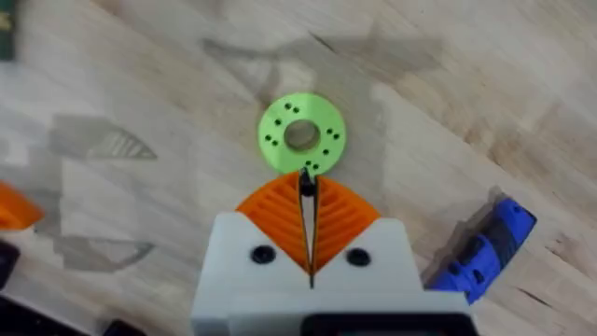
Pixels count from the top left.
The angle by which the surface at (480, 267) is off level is 16°.
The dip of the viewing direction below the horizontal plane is 73°.
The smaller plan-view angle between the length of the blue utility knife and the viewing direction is 37°.
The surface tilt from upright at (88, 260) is 90°.
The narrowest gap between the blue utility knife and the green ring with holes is 17.4 centimetres.
